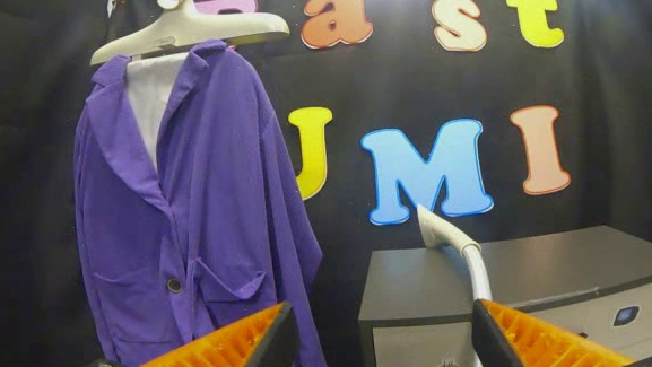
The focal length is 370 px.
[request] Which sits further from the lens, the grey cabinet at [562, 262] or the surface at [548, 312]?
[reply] the grey cabinet at [562, 262]
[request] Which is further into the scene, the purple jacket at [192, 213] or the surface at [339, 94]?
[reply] the surface at [339, 94]
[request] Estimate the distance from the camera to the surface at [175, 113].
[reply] 48.8cm
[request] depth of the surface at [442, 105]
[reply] 99.6cm
